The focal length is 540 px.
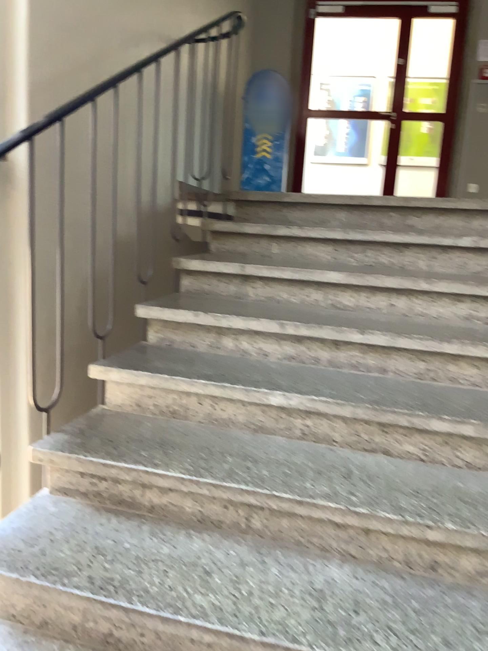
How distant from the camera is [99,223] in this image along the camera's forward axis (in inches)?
97.0

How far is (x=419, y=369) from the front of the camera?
1819 mm

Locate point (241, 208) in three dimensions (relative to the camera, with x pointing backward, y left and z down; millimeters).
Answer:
(-2734, 8, -551)

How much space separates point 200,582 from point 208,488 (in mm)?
244

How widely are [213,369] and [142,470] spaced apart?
1.52 ft

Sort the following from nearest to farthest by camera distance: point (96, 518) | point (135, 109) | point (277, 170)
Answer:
point (96, 518), point (135, 109), point (277, 170)

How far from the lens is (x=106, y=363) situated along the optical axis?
1.89 metres

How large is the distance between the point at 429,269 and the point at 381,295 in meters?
0.29

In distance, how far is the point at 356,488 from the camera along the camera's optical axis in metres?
1.42

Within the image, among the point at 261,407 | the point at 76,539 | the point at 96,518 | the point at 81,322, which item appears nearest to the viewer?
the point at 76,539

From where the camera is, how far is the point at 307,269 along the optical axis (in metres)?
2.27

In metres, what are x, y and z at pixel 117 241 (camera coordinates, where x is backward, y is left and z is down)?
(-2.53, 0.59, -0.36)

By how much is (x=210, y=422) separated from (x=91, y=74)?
153 cm

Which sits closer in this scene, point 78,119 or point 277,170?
point 78,119

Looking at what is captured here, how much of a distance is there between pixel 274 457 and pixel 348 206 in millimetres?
1510

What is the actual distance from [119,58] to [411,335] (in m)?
1.84

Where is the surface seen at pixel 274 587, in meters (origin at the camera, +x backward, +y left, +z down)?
(-1.25, -0.07, 0.62)

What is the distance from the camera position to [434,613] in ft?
3.95

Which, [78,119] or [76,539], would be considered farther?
[78,119]

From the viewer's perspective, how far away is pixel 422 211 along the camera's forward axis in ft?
8.52

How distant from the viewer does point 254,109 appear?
180 inches

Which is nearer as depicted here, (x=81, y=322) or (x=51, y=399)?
(x=51, y=399)

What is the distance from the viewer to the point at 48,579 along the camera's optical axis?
1.25 meters
